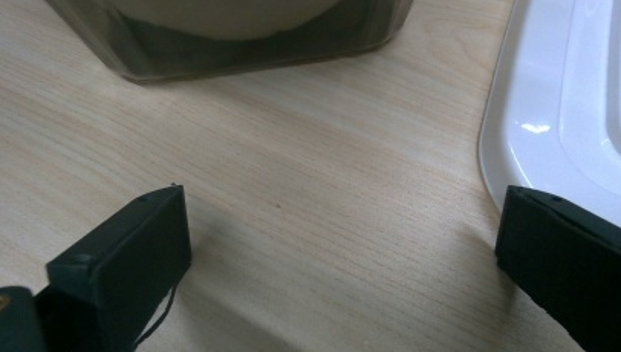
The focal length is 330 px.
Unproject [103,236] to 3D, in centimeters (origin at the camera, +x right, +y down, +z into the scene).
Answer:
(-3.7, 1.1, 6.0)

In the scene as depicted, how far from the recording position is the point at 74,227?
0.342 feet

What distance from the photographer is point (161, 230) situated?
0.231ft

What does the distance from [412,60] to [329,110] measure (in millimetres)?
43

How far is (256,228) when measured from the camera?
103 millimetres

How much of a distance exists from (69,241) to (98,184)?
0.064ft

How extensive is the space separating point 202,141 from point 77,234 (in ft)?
0.158

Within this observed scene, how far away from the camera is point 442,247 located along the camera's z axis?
100mm

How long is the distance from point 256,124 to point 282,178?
0.024 metres

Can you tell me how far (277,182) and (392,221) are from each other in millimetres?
39

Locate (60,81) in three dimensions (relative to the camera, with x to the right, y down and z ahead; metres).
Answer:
(-0.099, -0.037, 0.131)

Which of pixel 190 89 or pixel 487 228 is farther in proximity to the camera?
pixel 190 89

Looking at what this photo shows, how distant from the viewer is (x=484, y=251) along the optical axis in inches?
3.91

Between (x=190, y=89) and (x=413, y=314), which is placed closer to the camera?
(x=413, y=314)

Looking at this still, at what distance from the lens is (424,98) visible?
4.95 inches

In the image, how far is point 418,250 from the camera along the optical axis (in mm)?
100

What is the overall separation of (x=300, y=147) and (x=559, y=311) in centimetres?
8.2

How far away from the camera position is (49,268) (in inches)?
2.04

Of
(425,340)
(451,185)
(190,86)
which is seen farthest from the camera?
(190,86)

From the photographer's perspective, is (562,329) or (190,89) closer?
(562,329)

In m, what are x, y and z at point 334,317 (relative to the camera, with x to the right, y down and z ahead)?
(0.007, 0.039, 0.092)

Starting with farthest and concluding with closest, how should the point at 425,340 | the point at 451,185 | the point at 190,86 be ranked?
the point at 190,86 → the point at 451,185 → the point at 425,340

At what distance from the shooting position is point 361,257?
0.099 meters
